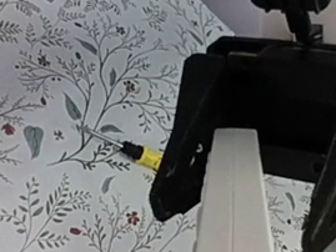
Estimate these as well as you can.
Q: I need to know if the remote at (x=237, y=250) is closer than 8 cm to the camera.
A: no
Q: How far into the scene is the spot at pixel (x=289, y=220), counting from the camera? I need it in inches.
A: 20.6 in
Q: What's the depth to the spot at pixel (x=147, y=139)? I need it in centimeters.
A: 45.7 cm
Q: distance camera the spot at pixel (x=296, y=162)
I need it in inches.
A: 8.1 in
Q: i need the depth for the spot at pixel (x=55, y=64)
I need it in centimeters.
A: 43.4 cm
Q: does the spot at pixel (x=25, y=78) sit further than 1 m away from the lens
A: no
